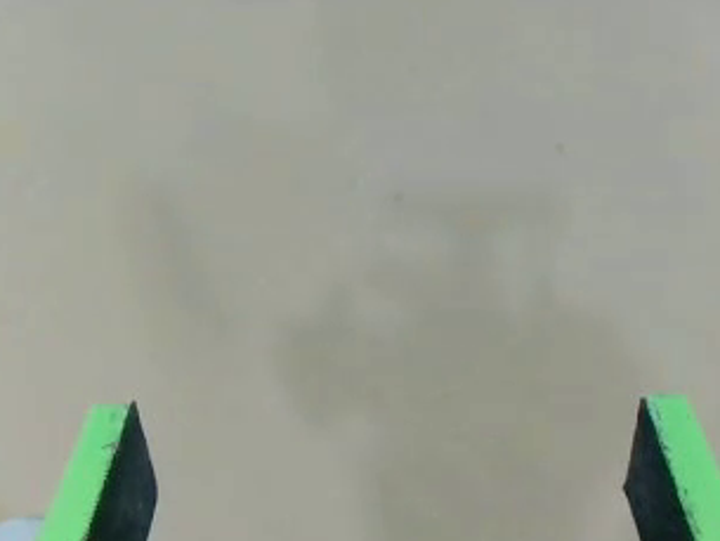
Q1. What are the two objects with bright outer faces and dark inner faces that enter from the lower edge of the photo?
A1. They are the fingers of a gripper.

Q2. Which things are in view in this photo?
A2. Two green and black gripper fingers, a plain greyish-beige surface, and part of a pale object in the bottom-left corner.

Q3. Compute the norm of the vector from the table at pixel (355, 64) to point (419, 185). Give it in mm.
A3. approx. 74 millimetres

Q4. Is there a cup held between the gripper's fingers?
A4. No, nothing is held there.

